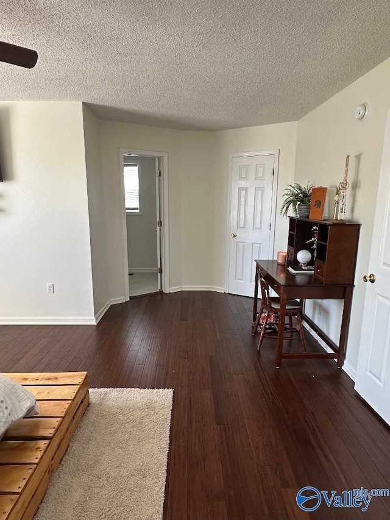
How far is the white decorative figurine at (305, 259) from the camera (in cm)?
300.0
